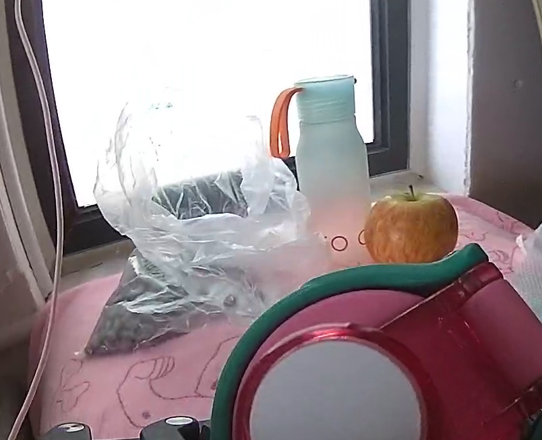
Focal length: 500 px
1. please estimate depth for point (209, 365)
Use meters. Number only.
0.342
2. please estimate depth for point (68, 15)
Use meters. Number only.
0.505
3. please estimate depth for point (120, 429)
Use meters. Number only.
0.294
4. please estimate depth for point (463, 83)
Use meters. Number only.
0.554
